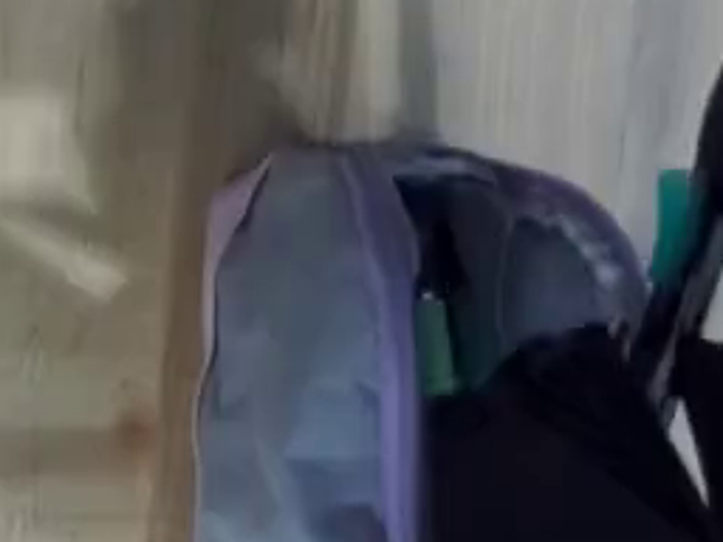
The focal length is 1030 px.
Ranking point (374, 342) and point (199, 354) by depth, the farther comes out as point (199, 354).
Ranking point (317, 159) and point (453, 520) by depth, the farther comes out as point (317, 159).
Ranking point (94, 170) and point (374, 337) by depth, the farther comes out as point (94, 170).
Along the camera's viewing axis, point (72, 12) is 28.5cm out.
